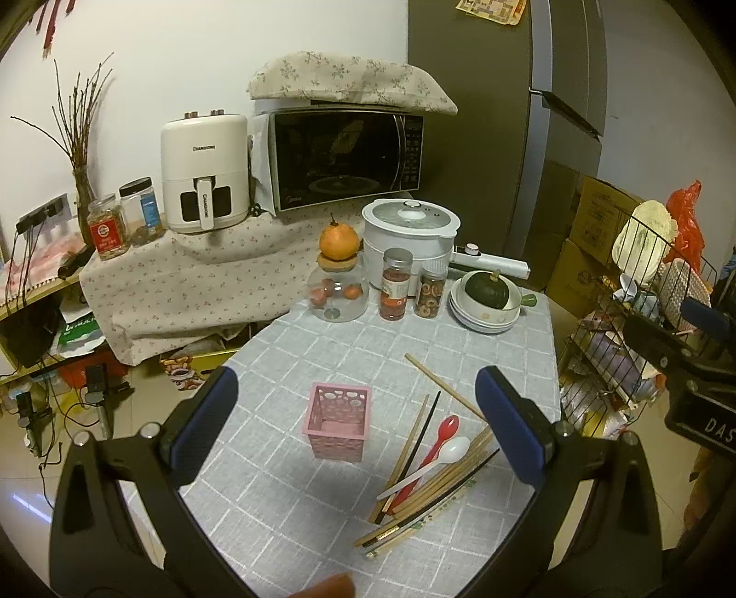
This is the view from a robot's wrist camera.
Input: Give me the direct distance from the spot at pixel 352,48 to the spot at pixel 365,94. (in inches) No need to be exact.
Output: ~17 inches
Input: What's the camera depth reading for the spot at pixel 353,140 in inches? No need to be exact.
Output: 25 inches.
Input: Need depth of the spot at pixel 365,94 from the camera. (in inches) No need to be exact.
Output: Roughly 23 inches.
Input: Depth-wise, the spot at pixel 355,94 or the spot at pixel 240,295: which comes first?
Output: The spot at pixel 355,94 sits closer.
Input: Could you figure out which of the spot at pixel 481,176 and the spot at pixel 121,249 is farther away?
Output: That would be the spot at pixel 481,176.
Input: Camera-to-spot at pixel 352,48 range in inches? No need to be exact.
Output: The depth is 29 inches.
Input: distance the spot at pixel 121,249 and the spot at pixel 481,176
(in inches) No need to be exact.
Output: Best guess: 42 inches.
